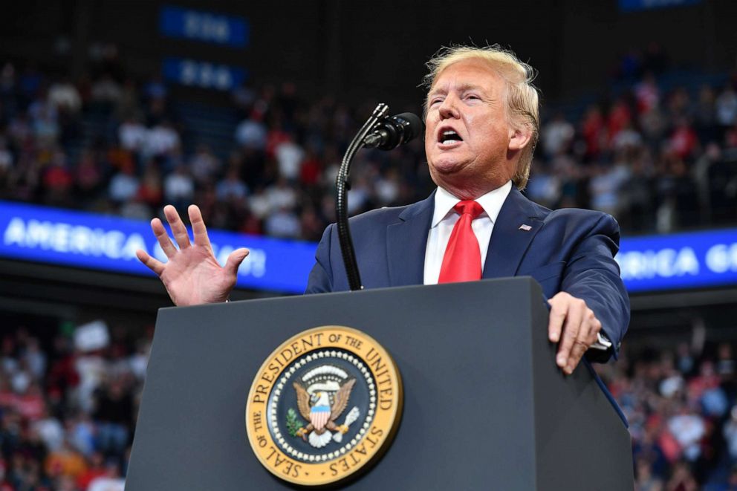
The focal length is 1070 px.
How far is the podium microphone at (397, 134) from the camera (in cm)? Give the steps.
Edge pixels: (363, 145), (422, 120)
Physical size parallel to the image plane ≈ 11.0 cm
Size in pixels = √((422 − 363)² + (145 − 120)²) = 64 px
Distance = focal length × physical size / size in pixels = 1070 × 11.0 / 64 = 183.9 cm
